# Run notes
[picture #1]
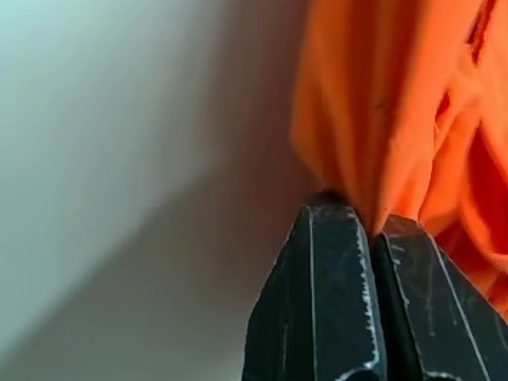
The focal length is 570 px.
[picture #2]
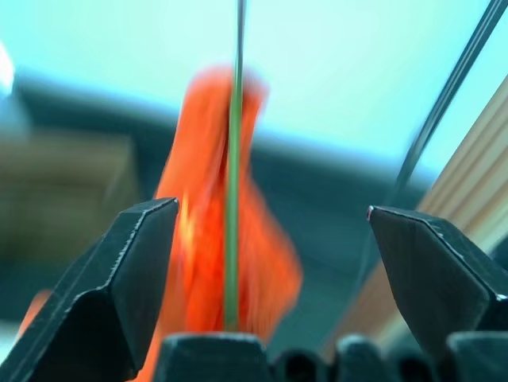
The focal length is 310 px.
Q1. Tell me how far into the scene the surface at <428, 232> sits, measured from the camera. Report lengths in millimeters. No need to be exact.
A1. 76 millimetres.

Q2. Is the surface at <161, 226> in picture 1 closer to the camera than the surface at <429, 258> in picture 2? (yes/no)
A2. No.

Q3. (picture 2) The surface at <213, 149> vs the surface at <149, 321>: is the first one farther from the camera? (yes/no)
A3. Yes.

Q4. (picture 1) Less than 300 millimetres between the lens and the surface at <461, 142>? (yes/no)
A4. Yes.

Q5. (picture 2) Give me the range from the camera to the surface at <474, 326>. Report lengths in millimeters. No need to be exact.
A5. 61 millimetres.

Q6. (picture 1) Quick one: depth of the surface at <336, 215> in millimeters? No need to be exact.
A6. 77 millimetres.

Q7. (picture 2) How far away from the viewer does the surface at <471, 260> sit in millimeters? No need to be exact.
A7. 67 millimetres.

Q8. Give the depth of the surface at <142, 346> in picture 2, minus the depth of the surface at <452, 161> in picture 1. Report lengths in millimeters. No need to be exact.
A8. -37 millimetres.

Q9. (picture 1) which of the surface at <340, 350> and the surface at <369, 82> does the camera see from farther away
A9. The surface at <369, 82>.

